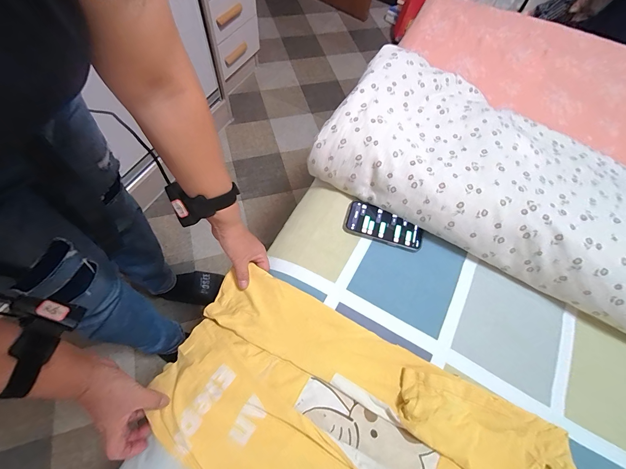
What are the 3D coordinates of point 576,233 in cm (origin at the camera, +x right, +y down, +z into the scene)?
(41.2, -0.1, 46.0)

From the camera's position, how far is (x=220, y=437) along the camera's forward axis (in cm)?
39.4

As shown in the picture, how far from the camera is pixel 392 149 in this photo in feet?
1.747

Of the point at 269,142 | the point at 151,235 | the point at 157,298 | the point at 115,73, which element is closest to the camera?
the point at 115,73

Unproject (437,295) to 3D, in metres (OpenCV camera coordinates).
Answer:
(0.218, 0.107, 0.516)

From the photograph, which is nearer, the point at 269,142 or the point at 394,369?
the point at 394,369

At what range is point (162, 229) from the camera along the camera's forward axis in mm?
1101

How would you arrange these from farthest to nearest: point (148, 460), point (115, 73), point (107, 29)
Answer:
point (148, 460), point (115, 73), point (107, 29)

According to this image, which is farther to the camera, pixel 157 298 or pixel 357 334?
pixel 157 298

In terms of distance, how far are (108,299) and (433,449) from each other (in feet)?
2.064

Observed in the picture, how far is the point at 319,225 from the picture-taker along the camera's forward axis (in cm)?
57.8

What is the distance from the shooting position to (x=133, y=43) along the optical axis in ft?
0.863

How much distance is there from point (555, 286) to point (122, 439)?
0.687 metres

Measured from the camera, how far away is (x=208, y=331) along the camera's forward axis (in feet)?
1.557

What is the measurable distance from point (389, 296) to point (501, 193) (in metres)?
0.255

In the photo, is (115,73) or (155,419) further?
(155,419)

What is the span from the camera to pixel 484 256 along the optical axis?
0.523m

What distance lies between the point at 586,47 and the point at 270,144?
3.591 ft

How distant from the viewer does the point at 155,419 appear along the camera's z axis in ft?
1.358

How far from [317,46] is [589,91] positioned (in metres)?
1.369

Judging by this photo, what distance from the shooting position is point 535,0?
1.464m

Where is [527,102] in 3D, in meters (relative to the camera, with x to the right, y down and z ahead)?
(0.514, -0.317, 0.706)

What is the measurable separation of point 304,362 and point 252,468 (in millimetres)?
142
